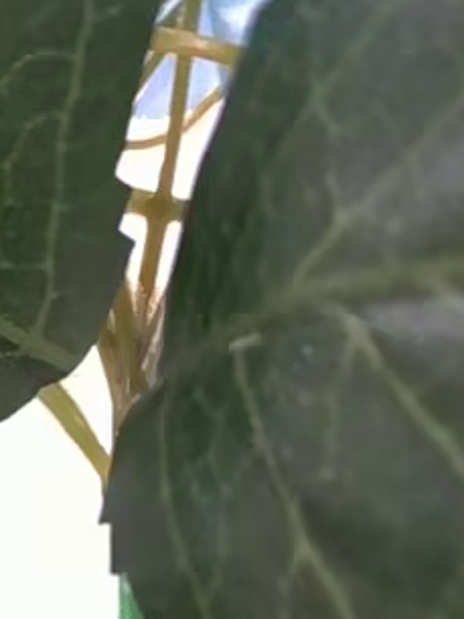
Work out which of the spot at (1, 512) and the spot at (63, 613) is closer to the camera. The spot at (63, 613).
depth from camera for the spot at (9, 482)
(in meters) 0.452 m.
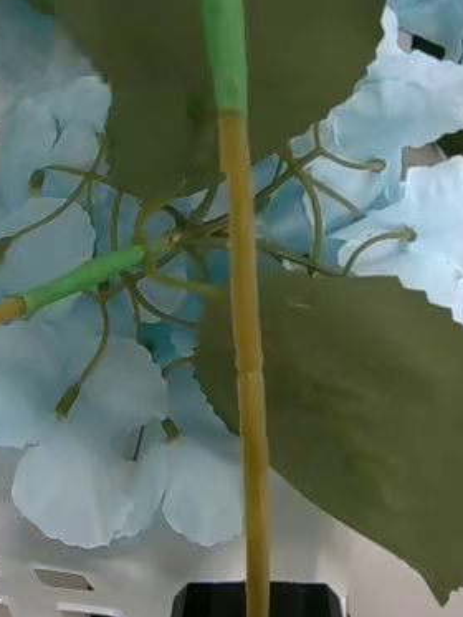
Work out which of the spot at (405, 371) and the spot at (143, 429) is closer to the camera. The spot at (405, 371).
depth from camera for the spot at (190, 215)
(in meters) 0.158 m.
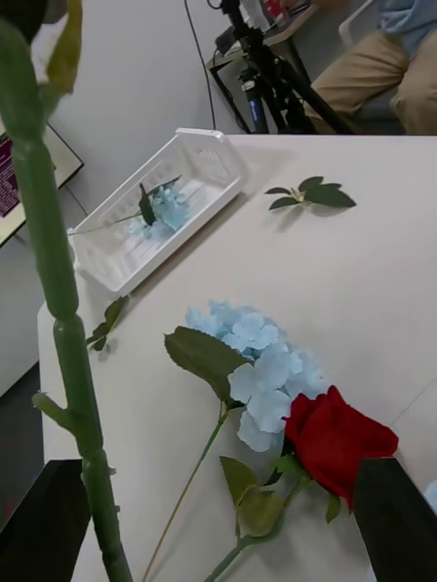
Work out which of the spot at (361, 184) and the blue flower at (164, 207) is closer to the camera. The spot at (361, 184).
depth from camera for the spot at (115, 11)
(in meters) 1.954 m.
